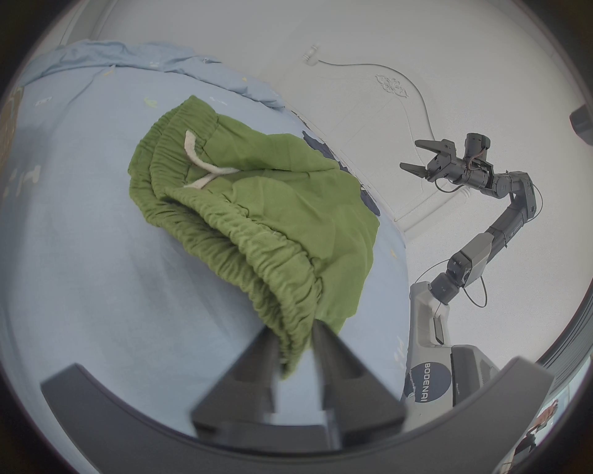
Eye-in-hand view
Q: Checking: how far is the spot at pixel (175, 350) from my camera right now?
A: 0.062 metres
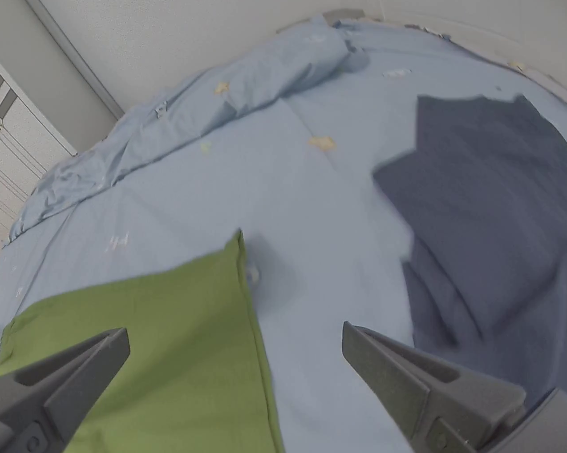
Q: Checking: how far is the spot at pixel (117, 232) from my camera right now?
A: 0.313 metres
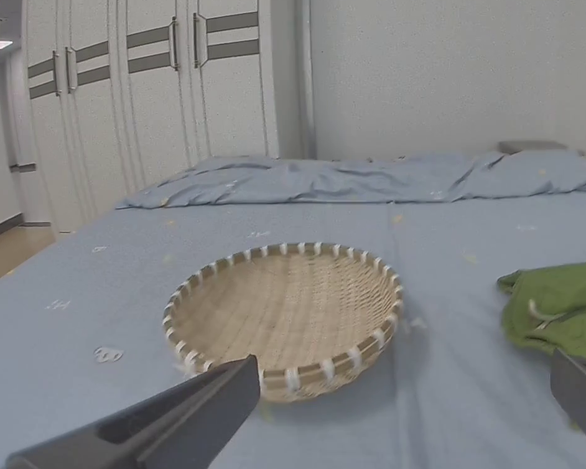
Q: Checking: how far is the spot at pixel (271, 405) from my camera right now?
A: 0.328 metres
